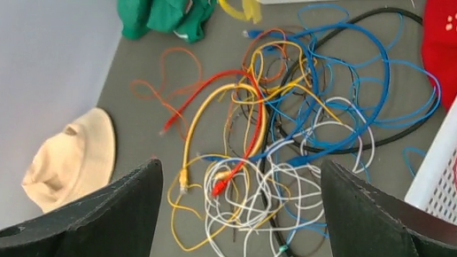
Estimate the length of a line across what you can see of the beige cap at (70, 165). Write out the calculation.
True span ≈ 22.0 cm
Opposite edges: (27, 194), (114, 136)
Apparent span = √((114 - 27)² + (194 - 136)²) = 105 px
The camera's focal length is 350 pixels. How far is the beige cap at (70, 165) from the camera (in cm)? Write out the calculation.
Depth = focal length × true span / apparent span = 350 × 22.0 / 105 = 73.3 cm
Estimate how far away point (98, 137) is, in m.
0.73
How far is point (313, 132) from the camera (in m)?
0.51
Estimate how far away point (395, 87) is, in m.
0.47
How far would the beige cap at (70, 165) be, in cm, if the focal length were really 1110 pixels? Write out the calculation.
Depth = focal length × true span / apparent span = 1110 × 22.0 / 105 = 232.6 cm
